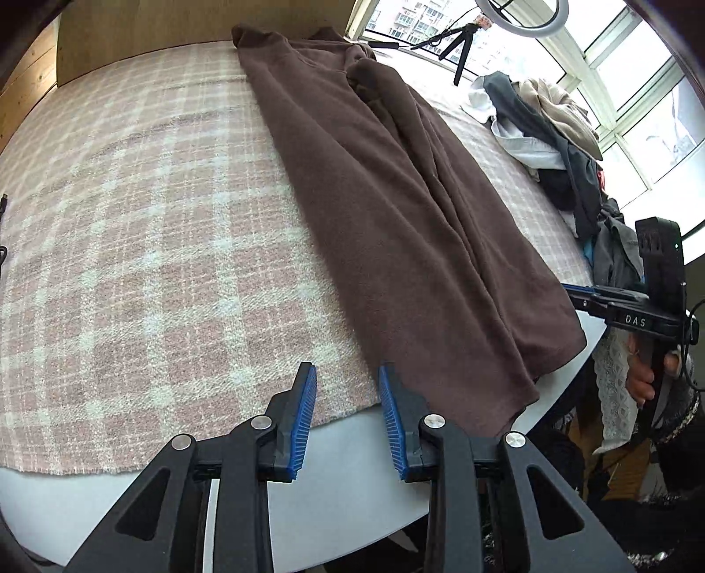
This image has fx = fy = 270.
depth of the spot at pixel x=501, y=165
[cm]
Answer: Approx. 33.8 cm.
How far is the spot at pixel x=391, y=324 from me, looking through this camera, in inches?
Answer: Approx. 6.0 in.
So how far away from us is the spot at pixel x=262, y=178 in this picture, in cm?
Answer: Approx. 18.4 cm.
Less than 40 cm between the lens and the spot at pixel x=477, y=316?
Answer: Yep.
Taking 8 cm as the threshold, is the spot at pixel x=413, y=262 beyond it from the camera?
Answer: Yep.
